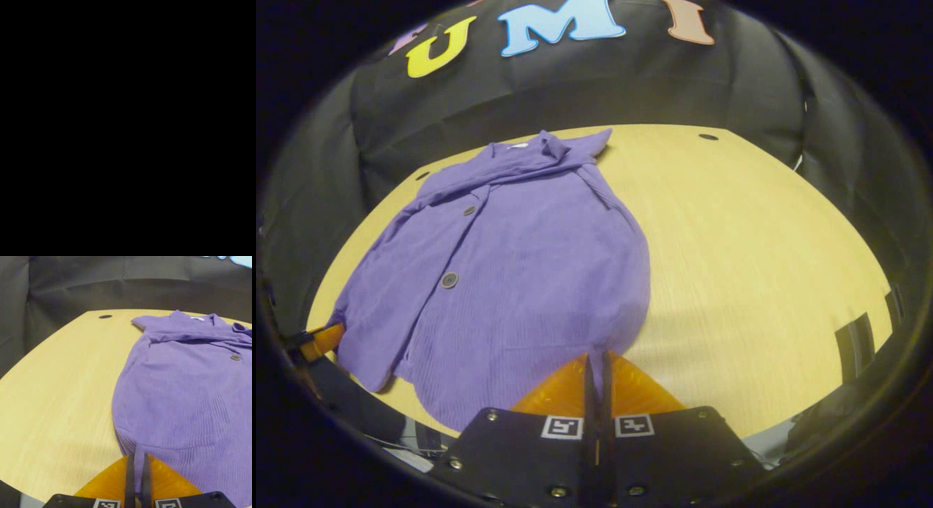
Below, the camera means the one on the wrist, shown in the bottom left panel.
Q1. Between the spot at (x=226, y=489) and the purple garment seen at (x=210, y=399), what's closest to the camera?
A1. The spot at (x=226, y=489)

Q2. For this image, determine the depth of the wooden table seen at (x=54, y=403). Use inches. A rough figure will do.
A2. Approximately 9 in

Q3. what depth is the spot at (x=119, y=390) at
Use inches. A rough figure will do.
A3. Approximately 10 in

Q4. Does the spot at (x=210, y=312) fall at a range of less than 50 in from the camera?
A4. Yes

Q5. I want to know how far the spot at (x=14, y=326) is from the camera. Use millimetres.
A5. Approximately 734 mm

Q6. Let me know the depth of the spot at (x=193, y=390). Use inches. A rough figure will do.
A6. Approximately 9 in

